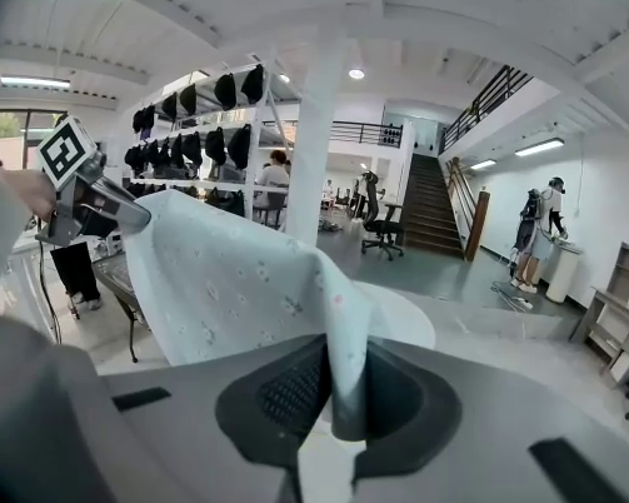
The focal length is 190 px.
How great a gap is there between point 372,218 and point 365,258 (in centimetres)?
58.2

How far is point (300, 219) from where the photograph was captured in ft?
5.31

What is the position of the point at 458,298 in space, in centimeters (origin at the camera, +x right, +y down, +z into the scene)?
(133.5, 46.3, 145.0)

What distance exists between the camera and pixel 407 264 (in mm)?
2218

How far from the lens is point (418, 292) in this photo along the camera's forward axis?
1.55 metres

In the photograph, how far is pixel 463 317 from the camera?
1362mm

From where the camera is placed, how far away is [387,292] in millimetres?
783

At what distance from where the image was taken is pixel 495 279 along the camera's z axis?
6.239 feet

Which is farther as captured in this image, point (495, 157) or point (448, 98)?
point (448, 98)

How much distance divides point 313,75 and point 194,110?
0.99 metres

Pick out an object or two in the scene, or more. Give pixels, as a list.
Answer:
- cloth (238,287)

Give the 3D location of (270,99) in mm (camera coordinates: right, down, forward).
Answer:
(-317, -975, 1027)

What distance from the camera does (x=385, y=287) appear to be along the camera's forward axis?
1611 mm

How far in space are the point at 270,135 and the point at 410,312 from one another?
1466 millimetres

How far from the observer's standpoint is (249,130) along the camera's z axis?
1.03m

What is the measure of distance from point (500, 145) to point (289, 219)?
179.02 inches

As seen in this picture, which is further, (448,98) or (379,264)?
(448,98)

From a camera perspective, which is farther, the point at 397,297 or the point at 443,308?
the point at 443,308
